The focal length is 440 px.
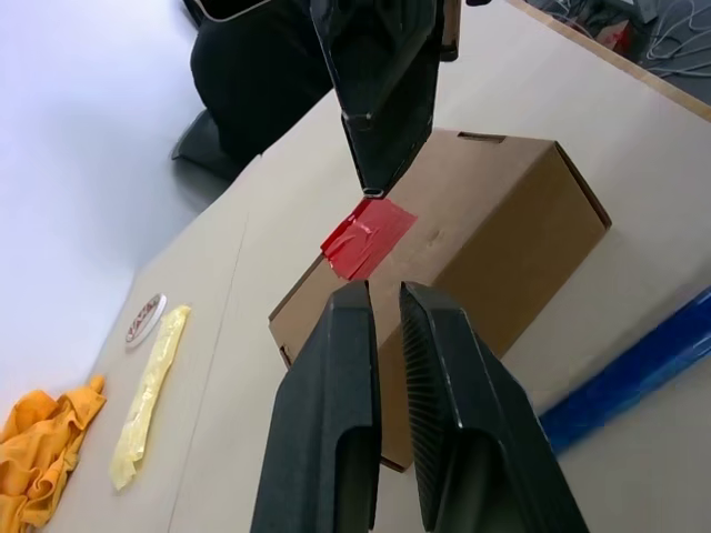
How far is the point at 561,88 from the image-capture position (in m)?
0.313

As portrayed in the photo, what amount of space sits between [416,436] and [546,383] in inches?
5.29

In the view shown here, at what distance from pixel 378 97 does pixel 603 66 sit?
0.850 feet

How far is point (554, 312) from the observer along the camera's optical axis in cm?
20.6

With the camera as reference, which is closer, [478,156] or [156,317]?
[478,156]

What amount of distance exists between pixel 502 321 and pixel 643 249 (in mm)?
70

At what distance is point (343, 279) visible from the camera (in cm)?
23.6

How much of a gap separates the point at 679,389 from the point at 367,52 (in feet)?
0.510

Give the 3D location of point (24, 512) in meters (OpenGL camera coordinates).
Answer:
(-0.366, -0.275, -0.490)

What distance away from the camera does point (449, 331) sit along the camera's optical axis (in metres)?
0.072

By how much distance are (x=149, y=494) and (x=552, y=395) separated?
351 mm

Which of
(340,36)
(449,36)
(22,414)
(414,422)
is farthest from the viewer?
(22,414)

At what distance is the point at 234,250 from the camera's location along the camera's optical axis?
0.607 meters

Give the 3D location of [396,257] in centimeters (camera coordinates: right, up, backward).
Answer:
(2.1, 0.5, -21.0)

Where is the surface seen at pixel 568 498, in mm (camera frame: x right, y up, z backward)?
(27, -28, -53)

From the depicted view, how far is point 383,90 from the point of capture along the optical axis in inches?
4.66

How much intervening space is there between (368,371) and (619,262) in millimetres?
181

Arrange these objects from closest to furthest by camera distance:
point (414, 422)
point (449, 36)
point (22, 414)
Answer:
point (414, 422) < point (449, 36) < point (22, 414)

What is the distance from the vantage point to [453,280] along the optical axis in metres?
0.181

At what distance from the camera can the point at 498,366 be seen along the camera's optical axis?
0.221 ft

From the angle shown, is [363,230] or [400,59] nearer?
[400,59]

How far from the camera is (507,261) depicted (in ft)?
0.620
